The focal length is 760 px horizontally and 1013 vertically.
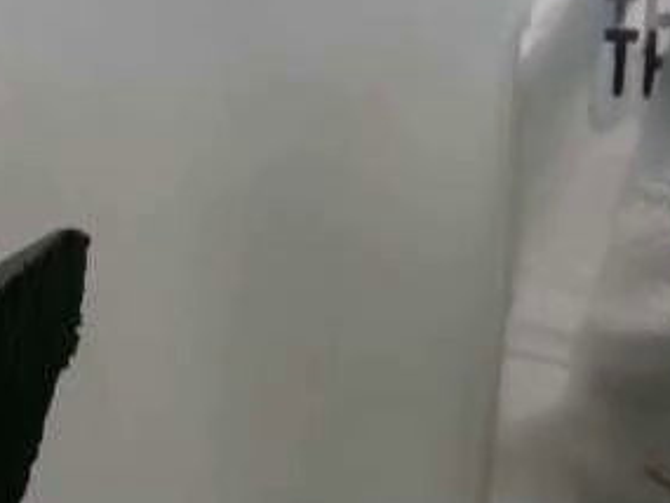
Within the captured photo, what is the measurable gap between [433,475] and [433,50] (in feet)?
0.740

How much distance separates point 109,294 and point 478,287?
248mm

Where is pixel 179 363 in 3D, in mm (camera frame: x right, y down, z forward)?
(-108, 58, 528)

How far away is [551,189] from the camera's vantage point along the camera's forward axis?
465 mm

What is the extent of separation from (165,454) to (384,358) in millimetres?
166

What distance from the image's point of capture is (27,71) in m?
0.479

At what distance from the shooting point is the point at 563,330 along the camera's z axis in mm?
461

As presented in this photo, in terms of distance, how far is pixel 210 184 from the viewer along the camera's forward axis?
1.628ft

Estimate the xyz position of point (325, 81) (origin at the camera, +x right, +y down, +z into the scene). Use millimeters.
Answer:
(-6, -80, 479)

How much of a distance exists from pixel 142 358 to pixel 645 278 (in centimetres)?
32.6

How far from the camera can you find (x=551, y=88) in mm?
461

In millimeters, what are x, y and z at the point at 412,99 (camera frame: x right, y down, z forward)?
(48, -71, 481)

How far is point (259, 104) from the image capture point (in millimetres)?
483

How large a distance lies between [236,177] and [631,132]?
24.0 centimetres

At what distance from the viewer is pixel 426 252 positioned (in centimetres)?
50.6

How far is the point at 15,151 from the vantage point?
1.615ft

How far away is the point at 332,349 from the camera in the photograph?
0.524 metres

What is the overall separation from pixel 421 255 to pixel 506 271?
0.055 m
